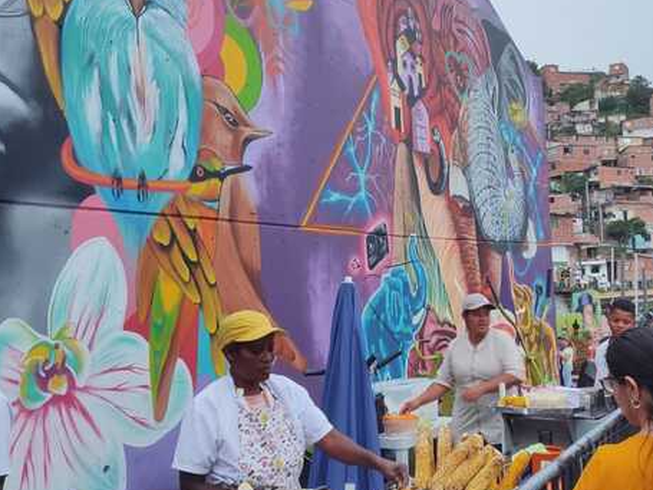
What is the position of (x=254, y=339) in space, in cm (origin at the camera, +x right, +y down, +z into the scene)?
(-31, 41, 317)

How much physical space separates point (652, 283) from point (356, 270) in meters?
69.0

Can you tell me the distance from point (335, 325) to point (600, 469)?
3564mm

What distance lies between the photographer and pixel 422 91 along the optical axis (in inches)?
439

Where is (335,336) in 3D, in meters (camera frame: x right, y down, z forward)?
(0.07, 0.71, 5.56)

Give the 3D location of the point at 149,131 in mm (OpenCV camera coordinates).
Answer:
(-1558, -1011, 6601)

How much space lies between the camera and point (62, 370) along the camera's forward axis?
5.73 metres

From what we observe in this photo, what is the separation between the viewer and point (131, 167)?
641cm

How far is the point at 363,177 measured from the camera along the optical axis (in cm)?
949

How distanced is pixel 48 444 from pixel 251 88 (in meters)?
4.03

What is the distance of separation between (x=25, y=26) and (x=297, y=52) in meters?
3.44

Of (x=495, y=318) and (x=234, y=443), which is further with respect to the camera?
(x=495, y=318)

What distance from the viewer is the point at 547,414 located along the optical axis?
5.45m

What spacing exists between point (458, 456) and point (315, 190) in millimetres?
4709

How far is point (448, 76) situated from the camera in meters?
12.0

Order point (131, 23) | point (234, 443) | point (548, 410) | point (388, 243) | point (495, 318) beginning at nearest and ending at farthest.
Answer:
point (234, 443) → point (548, 410) → point (131, 23) → point (388, 243) → point (495, 318)

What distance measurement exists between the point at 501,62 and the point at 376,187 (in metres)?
5.90

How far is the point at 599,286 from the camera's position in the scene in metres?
67.4

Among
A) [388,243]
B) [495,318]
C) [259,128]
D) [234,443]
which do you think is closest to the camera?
[234,443]

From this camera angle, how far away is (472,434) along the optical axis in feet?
16.0

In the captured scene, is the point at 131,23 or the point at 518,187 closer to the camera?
the point at 131,23

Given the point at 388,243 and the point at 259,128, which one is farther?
the point at 388,243

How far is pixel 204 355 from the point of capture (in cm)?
689
